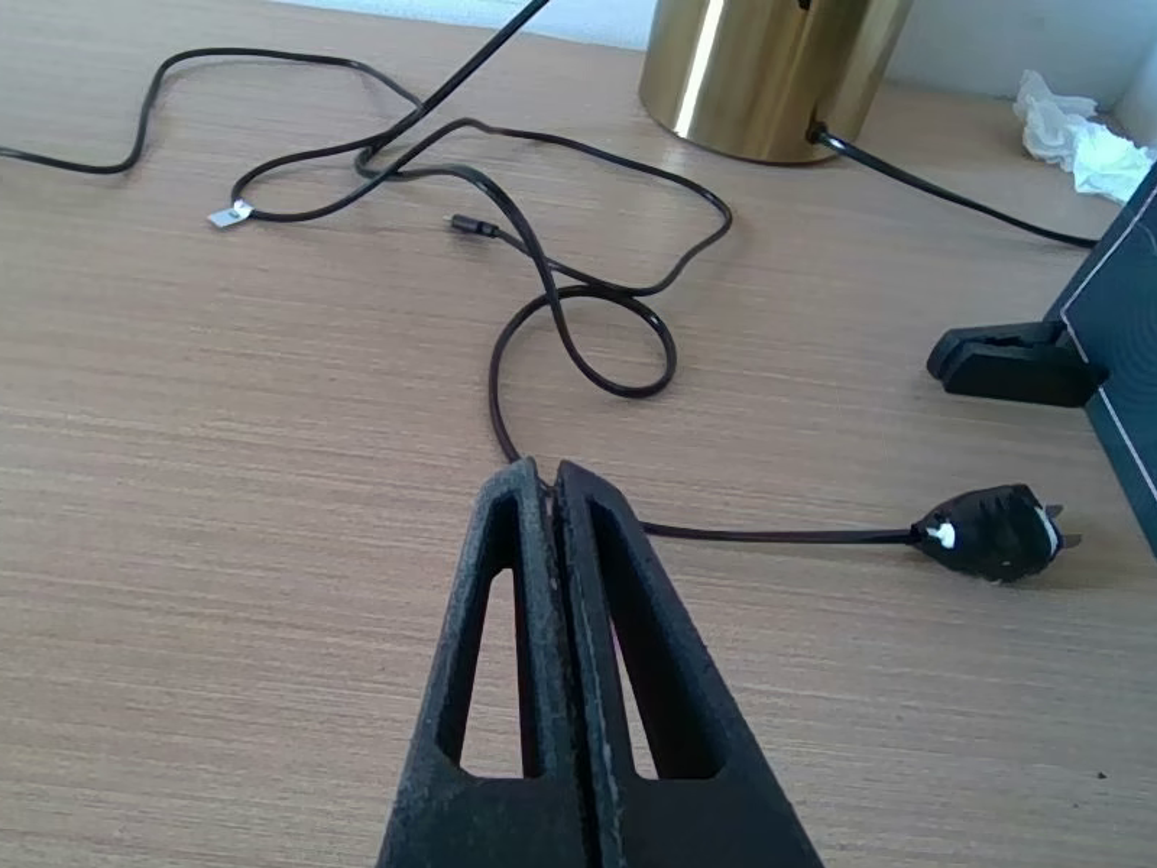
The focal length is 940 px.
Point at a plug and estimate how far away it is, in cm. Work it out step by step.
Location: (989, 537)
Edge pixels: (930, 556), (1057, 514)
Size in pixels = sqrt((1057 - 930)**2 + (556 - 514)**2) = 134 px
Physical size ~ 4.1 cm
Distance from the camera = focal length * physical size / size in pixels = 940 * 4.1 / 134 = 28.8 cm
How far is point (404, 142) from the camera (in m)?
0.454
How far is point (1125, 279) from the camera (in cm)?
35.6
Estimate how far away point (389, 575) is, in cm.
28.9
